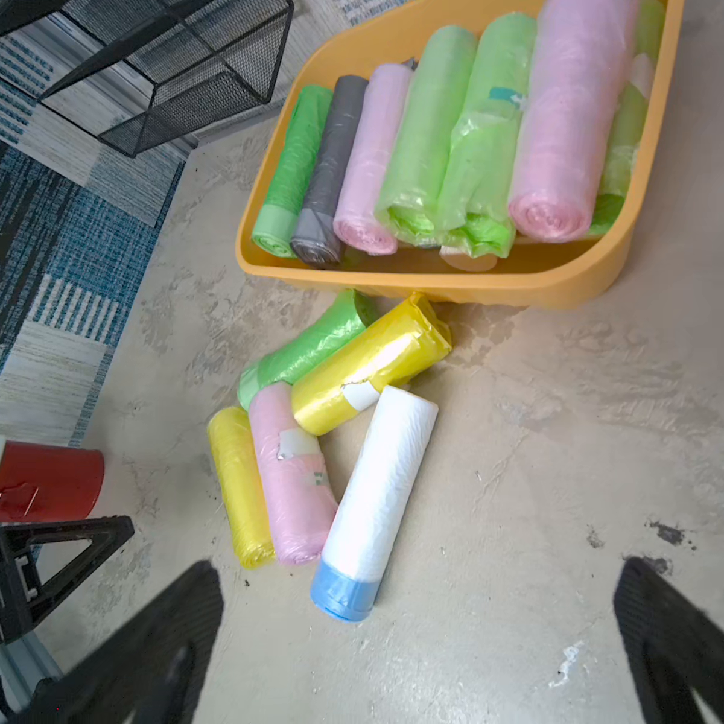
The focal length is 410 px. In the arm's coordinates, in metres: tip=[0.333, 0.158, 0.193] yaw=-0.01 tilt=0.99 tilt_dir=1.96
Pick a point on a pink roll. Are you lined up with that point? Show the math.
Pink roll: pixel (585, 41)
Going straight down, the gripper lands at: (573, 569)
Gap right in the image ≈ 0.062 m
Gap up in the image ≈ 0.247 m
Image right, in the arm's axes = (cos(yaw), sin(yaw)) = (cos(-0.01), sin(-0.01)) = (1.000, -0.010)
Image up, in the arm's axes = (-sin(yaw), cos(yaw)) = (0.010, 1.000)
Move = gap right × image right + gap up × image up = 0.062 × (1.000, -0.010) + 0.247 × (0.010, 1.000) = (0.064, 0.246) m
Target = tip + move = (0.333, 0.158) + (0.064, 0.246) = (0.397, 0.404) m
Length of the move = √(0.064² + 0.246²) = 0.254 m
Lined up (within 0.02 m)? 0.254 ≥ 0.02, so no
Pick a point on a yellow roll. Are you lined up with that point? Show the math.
Yellow roll: pixel (231, 438)
Going straight down, the gripper lands at: (573, 569)
Gap right in the image ≈ -0.275 m
Gap up in the image ≈ 0.092 m
Image right, in the arm's axes = (cos(yaw), sin(yaw)) = (cos(-0.01), sin(-0.01)) = (1.000, -0.010)
Image up, in the arm's axes = (-sin(yaw), cos(yaw)) = (0.010, 1.000)
Move = gap right × image right + gap up × image up = -0.275 × (1.000, -0.010) + 0.092 × (0.010, 1.000) = (-0.274, 0.095) m
Target = tip + move = (0.333, 0.158) + (-0.274, 0.095) = (0.059, 0.253) m
Length of the move = √((-0.274)² + 0.095²) = 0.290 m
Lined up (within 0.02 m)? 0.290 ≥ 0.02, so no
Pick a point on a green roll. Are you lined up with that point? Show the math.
Green roll: pixel (275, 224)
Going straight down, the gripper lands at: (573, 569)
Gap right in the image ≈ -0.194 m
Gap up in the image ≈ 0.247 m
Image right, in the arm's axes = (cos(yaw), sin(yaw)) = (cos(-0.01), sin(-0.01)) = (1.000, -0.010)
Image up, in the arm's axes = (-sin(yaw), cos(yaw)) = (0.010, 1.000)
Move = gap right × image right + gap up × image up = -0.194 × (1.000, -0.010) + 0.247 × (0.010, 1.000) = (-0.192, 0.249) m
Target = tip + move = (0.333, 0.158) + (-0.192, 0.249) = (0.141, 0.407) m
Length of the move = √((-0.192)² + 0.249²) = 0.314 m
Lined up (within 0.02 m)? 0.314 ≥ 0.02, so no
